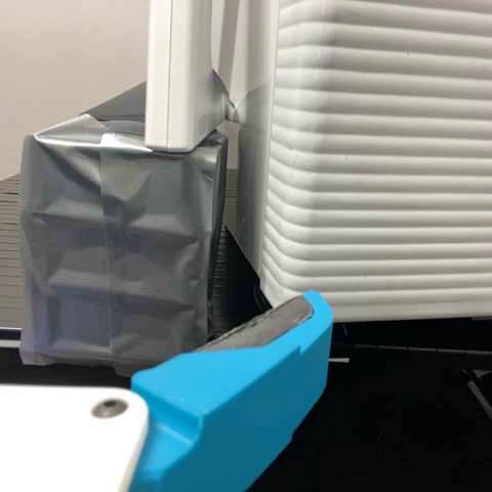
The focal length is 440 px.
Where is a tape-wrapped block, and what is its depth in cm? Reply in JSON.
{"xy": [121, 217], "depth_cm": 20.1}
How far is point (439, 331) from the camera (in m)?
0.275
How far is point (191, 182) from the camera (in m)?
0.195
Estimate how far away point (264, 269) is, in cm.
21.7
